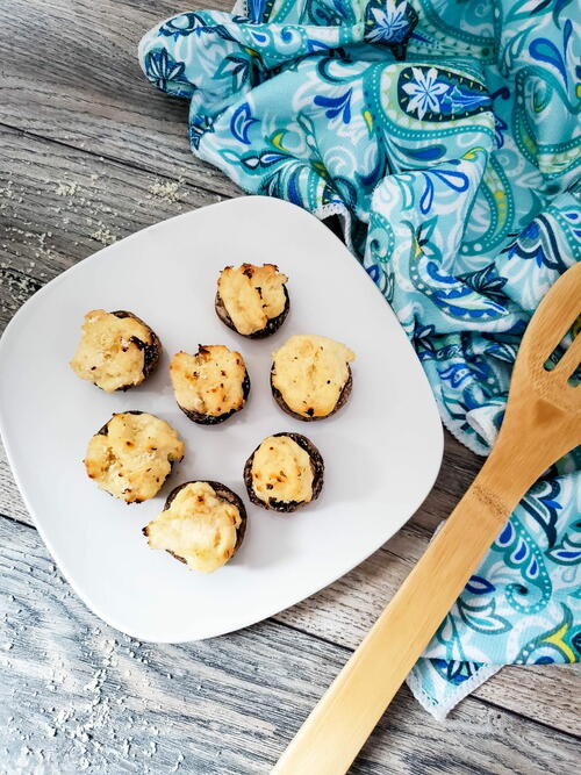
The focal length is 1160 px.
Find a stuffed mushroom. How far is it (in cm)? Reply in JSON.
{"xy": [200, 525], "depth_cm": 62.5}
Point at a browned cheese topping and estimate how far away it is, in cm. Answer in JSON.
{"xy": [133, 456], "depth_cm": 63.7}
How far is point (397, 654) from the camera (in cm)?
64.6
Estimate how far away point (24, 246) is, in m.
0.711
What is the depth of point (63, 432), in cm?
66.8
